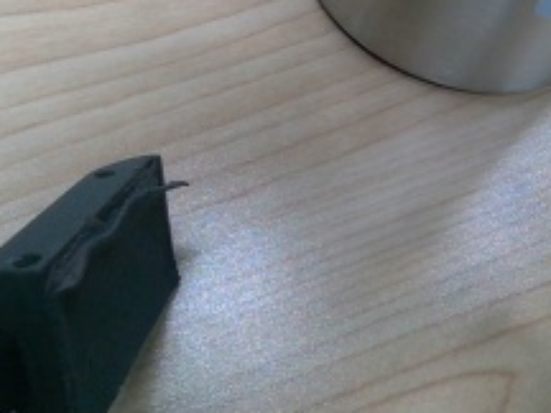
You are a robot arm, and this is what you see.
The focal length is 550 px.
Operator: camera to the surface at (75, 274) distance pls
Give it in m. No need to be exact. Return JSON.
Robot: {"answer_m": 0.07}
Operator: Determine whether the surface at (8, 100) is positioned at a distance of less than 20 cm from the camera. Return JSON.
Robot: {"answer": true}
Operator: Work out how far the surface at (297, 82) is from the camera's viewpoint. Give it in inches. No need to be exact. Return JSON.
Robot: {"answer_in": 5}
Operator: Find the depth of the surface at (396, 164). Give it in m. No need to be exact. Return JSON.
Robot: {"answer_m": 0.12}
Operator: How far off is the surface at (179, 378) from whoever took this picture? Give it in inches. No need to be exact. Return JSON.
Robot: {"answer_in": 4}
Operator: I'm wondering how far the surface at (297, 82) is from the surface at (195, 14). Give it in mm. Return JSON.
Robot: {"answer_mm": 30}
